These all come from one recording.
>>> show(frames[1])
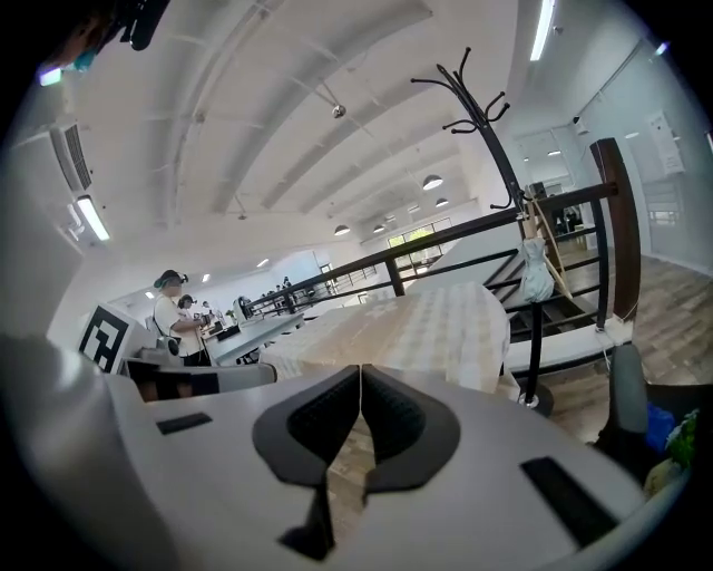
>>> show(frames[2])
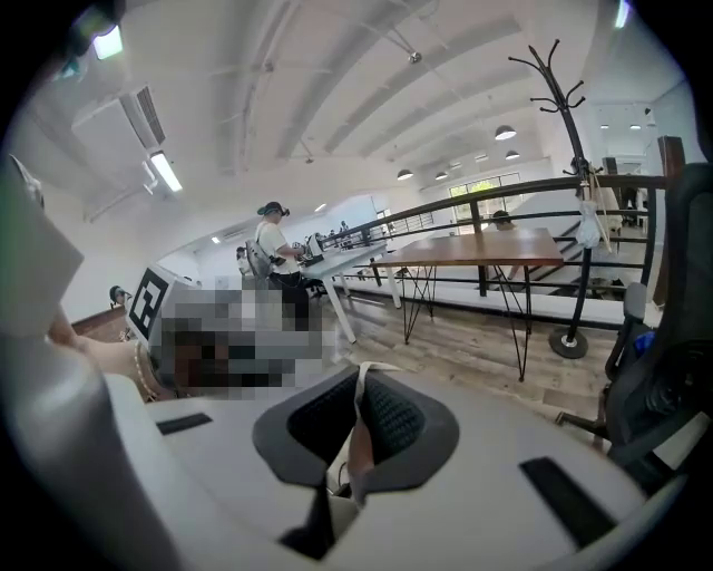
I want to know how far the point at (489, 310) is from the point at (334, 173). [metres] 5.18 m.
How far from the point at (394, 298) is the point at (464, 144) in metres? 6.09 m.
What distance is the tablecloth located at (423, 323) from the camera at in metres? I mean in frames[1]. 0.52 m.
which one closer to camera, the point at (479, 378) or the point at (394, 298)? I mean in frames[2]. The point at (479, 378).
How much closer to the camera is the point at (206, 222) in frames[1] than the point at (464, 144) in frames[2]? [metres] 0.87 m.
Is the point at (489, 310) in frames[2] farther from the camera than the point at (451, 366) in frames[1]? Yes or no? Yes.
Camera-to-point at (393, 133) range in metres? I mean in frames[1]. 3.09 m.
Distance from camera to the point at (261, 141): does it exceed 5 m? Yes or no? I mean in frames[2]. No.
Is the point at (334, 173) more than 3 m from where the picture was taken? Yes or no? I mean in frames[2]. Yes.
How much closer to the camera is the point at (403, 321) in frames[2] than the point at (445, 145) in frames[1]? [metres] 1.90 m.
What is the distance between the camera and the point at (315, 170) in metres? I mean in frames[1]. 3.66 m.
